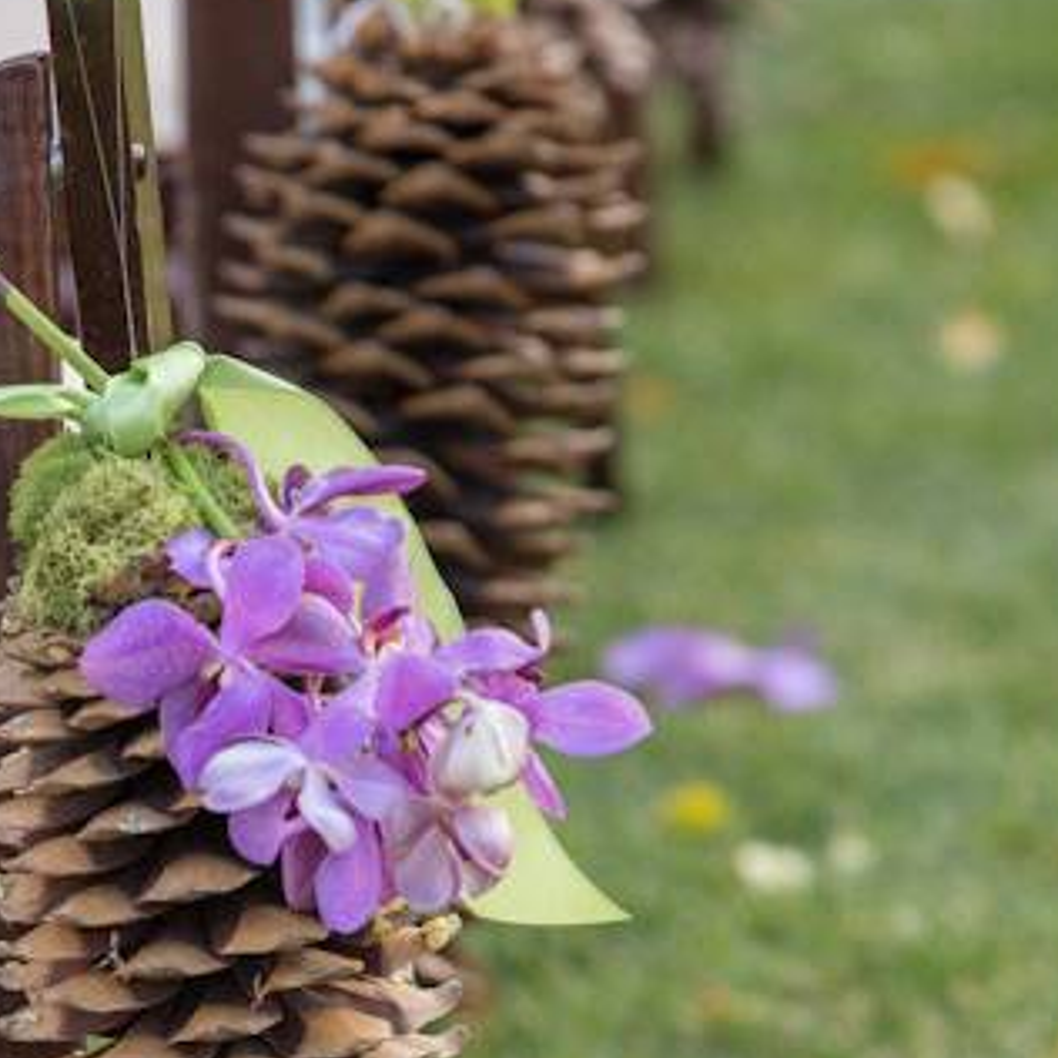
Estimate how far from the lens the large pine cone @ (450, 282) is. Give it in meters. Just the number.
1.46
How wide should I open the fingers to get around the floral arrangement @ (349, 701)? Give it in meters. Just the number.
0.10
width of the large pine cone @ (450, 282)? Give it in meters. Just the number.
0.14
